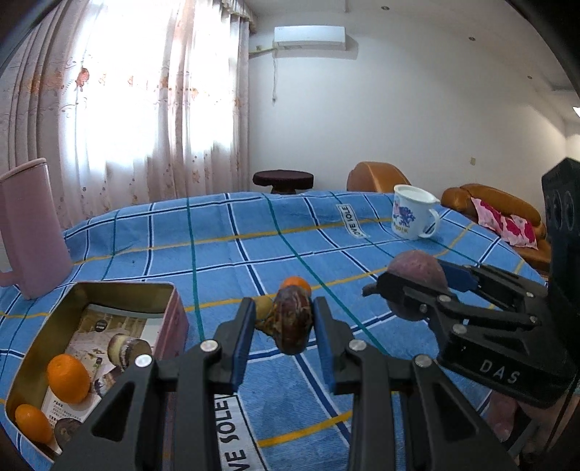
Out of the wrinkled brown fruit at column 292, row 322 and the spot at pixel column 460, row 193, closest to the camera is the wrinkled brown fruit at column 292, row 322.
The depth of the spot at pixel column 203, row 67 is 127 cm.
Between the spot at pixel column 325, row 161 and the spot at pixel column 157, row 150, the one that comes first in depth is the spot at pixel column 157, row 150.
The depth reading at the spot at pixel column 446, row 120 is 179 cm.
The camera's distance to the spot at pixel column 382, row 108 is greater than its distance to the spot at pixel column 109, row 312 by 175 cm.
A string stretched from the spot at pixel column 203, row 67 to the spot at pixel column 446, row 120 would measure 266 cm.
